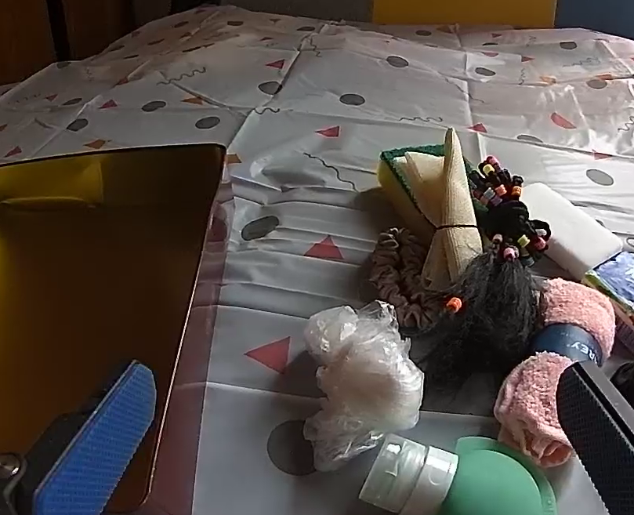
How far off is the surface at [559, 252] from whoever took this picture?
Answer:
Roughly 12.7 inches.
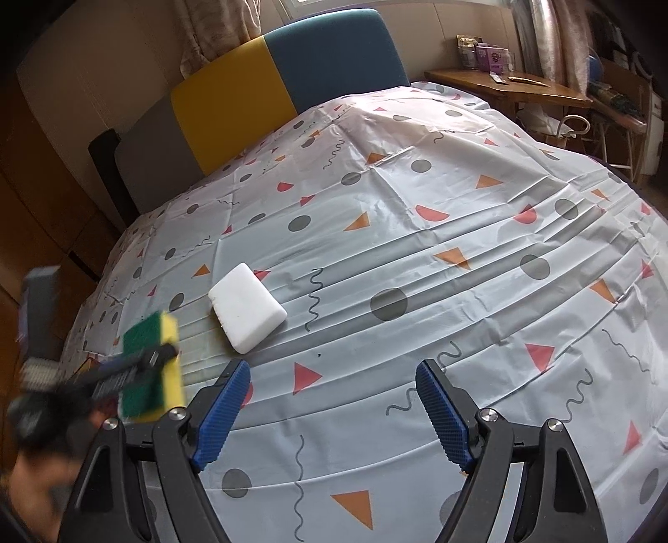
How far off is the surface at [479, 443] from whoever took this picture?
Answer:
Roughly 2.4 inches.
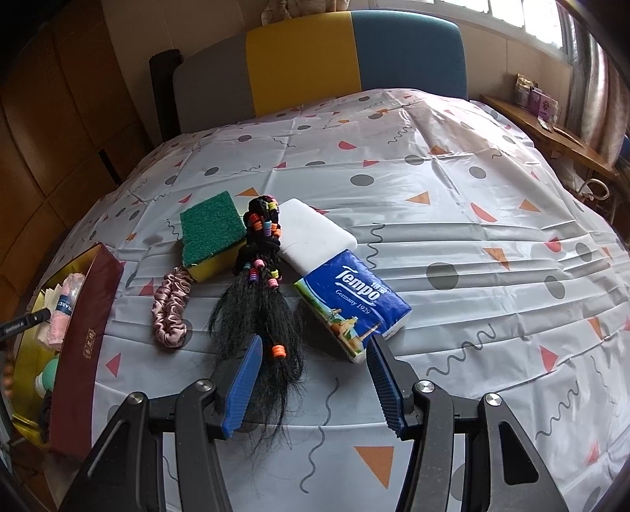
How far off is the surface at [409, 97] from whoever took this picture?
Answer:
Roughly 15.8 inches.
